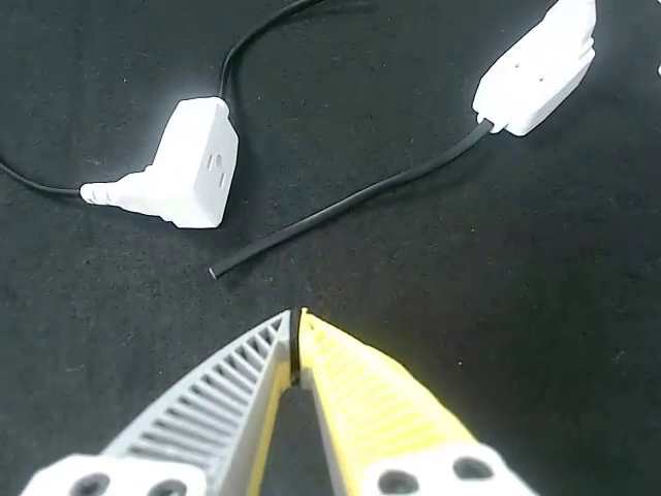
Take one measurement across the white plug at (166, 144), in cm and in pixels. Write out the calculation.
True size ~ 4.5 cm
Endpoints: (148, 214), (177, 106)
Apparent size = sqrt((177 - 148)**2 + (214 - 106)**2) = 112 px
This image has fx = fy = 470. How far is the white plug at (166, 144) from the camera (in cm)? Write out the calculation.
Depth = focal length * true size / apparent size = 470 * 4.5 / 112 = 18.9 cm
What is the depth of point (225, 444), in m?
0.083
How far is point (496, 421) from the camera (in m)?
0.158
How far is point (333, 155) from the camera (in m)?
0.209
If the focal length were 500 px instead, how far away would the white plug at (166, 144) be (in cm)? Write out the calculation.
Depth = focal length * true size / apparent size = 500 * 4.5 / 112 = 20.1 cm
